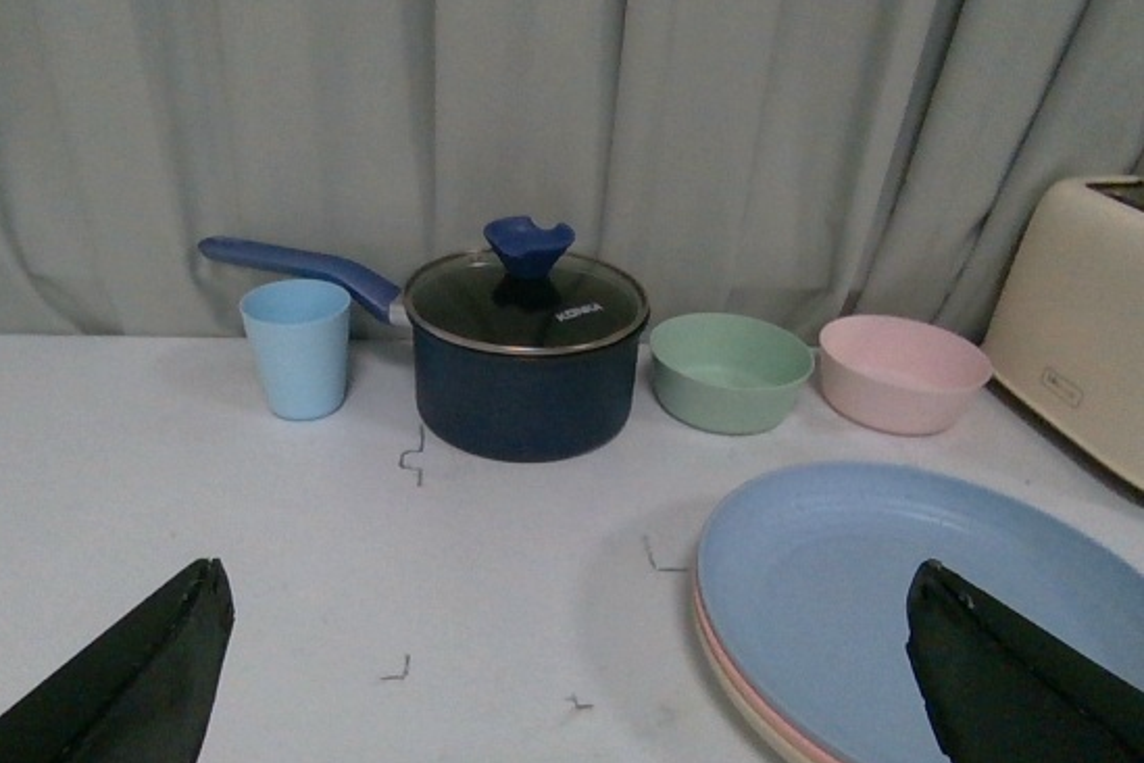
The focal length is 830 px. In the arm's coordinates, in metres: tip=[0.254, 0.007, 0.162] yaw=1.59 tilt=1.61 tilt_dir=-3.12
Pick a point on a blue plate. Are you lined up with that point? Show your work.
Blue plate: pixel (813, 551)
Where the gripper would land, going straight down: below the image
Offset right in the image ≈ 0.192 m
Offset up in the image ≈ 0.298 m
Image right, in the arm's axes = (cos(yaw), sin(yaw)) = (cos(1.59), sin(1.59)) = (-0.019, 1.000)
Image up, in the arm's axes = (-sin(yaw), cos(yaw)) = (-1.000, -0.019)
Move = offset right * image right + offset up * image up = 0.192 * (-0.019, 1.000) + 0.298 * (-1.000, -0.019) = (-0.302, 0.186) m
Target = tip + move = (0.254, 0.007) + (-0.302, 0.186) = (-0.048, 0.193) m
Distance to move = sqrt((-0.302)^2 + 0.186^2) = 0.355 m
Lined up (within 0.02 m)? 0.355 >= 0.02, so no
